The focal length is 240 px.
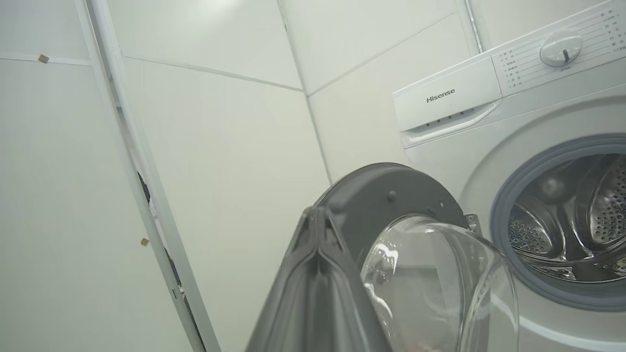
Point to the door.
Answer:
(387, 195)

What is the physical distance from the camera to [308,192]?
1198 millimetres
